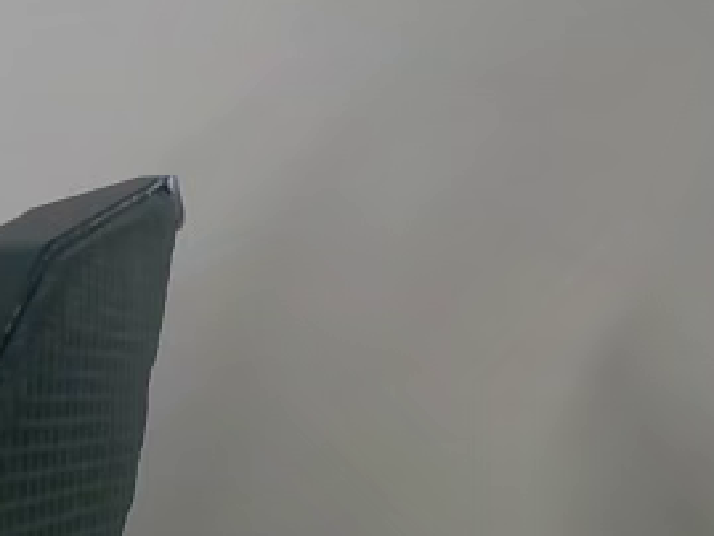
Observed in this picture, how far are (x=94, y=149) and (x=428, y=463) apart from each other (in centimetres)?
9.2

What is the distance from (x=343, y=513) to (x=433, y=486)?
0.040ft

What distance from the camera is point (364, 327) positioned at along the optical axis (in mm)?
155

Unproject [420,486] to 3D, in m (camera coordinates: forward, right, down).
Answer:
(0.138, 0.008, 0.028)

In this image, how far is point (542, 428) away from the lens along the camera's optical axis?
0.143 meters

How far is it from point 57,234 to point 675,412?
0.311 feet

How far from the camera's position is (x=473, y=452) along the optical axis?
0.142 m

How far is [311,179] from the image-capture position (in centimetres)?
18.1

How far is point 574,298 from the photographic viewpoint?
6.25 inches

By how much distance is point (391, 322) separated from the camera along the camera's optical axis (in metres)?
0.156

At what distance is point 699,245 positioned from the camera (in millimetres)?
164

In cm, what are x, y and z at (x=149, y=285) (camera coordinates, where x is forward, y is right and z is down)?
(9.5, -1.8, 0.1)

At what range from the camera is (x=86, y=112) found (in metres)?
0.203

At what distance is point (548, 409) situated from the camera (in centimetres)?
14.5

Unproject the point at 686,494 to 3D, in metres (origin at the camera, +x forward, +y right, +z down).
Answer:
(0.134, 0.043, 0.029)
